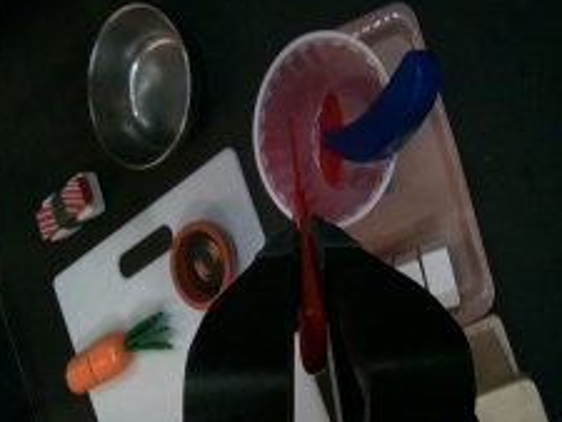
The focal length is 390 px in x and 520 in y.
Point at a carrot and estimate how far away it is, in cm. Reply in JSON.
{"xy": [111, 355], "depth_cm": 41.6}
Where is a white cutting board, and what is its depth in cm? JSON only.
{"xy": [138, 413], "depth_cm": 45.3}
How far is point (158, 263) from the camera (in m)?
0.441
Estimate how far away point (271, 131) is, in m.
0.295
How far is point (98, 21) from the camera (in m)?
0.465
